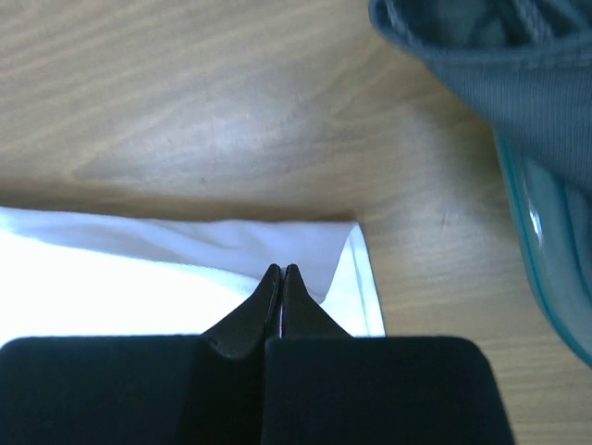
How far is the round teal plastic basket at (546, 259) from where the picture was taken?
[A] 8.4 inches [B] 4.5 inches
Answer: B
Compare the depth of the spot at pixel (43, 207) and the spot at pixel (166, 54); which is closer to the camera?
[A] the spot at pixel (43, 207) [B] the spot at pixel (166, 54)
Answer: B
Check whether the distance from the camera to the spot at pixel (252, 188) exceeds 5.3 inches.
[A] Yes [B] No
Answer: A
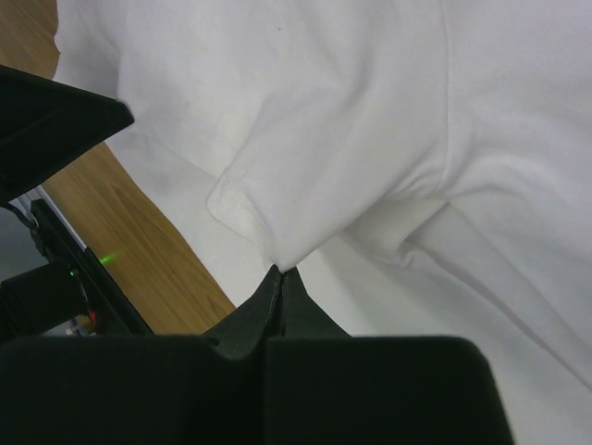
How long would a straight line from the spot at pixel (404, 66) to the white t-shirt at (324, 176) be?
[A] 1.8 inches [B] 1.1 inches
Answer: A
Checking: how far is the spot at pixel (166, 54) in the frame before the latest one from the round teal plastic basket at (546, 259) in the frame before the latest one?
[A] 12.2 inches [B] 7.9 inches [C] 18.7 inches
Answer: B
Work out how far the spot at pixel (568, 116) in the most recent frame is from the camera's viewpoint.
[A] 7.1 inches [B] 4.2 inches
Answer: B
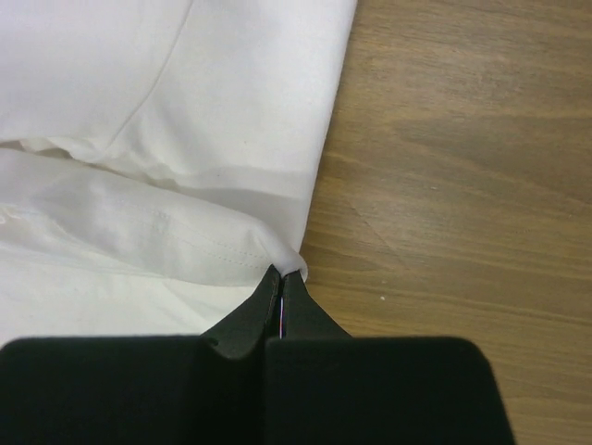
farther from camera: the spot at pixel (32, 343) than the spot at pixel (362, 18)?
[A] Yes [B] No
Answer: B
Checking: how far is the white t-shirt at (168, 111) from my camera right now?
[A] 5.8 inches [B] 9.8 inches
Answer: A
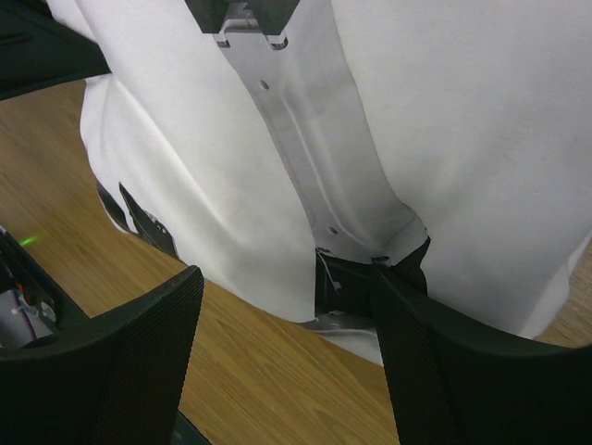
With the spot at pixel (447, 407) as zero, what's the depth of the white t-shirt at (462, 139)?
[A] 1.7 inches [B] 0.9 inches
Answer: B
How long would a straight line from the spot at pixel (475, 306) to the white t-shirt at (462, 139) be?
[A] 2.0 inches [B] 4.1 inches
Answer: A
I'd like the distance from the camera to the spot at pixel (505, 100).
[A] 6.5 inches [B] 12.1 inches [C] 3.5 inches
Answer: C
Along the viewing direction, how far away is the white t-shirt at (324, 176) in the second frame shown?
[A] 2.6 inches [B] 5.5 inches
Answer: B
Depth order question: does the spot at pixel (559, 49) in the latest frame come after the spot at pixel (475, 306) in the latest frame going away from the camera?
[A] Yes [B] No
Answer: B
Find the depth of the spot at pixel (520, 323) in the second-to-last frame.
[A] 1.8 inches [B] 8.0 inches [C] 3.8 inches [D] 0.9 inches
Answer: B
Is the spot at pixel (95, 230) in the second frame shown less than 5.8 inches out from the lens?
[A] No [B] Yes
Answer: A
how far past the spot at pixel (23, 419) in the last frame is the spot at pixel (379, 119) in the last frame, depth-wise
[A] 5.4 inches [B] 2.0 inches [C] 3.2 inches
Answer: B
